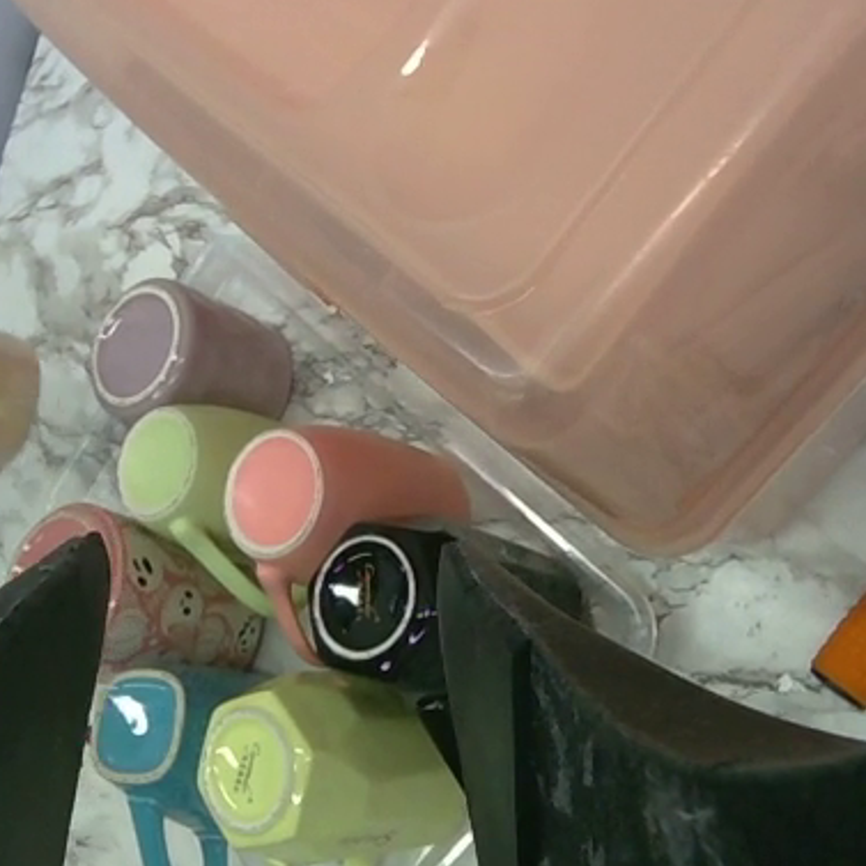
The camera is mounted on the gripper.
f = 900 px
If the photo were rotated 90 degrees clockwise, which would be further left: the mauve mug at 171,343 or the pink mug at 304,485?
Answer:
The pink mug.
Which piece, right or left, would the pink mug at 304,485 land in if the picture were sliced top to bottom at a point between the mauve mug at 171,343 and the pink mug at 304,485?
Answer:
Right.
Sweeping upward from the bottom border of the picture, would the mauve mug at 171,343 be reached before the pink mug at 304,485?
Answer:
No.
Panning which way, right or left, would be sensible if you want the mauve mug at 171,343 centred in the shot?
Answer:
Left.
